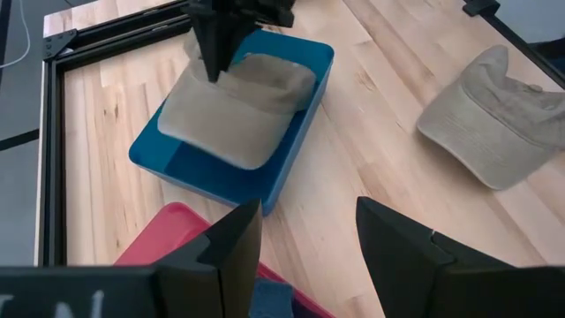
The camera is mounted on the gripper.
Operator: Would you need to slide right to line up with the beige hat located at 234,109? Format: JSON
Robot: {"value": false}
Operator: Does the TCP fall short of the beige hat located at 234,109 after 10 centimetres along its heading? Format: JSON
Robot: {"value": true}
